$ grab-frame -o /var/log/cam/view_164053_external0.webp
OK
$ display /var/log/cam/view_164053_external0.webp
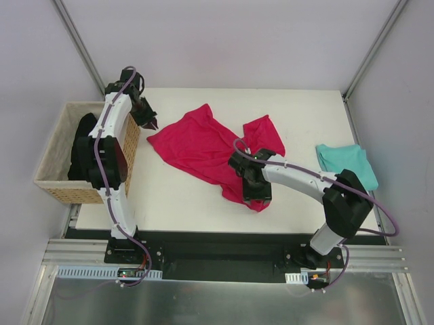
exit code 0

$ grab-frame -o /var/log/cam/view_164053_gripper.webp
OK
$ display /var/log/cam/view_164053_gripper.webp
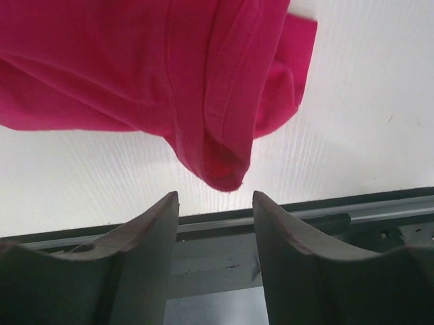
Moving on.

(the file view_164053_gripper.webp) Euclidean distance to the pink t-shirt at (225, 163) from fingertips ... 2 centimeters
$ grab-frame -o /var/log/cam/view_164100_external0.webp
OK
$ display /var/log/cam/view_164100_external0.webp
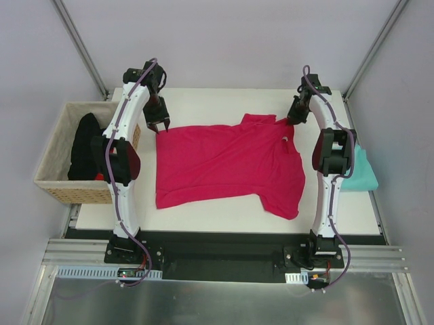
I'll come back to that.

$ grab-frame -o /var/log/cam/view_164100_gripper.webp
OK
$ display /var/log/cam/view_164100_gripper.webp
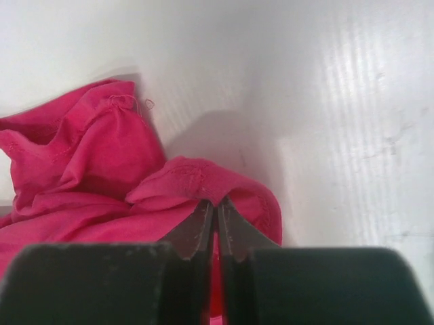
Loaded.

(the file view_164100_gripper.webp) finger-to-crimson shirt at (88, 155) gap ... 9 centimeters
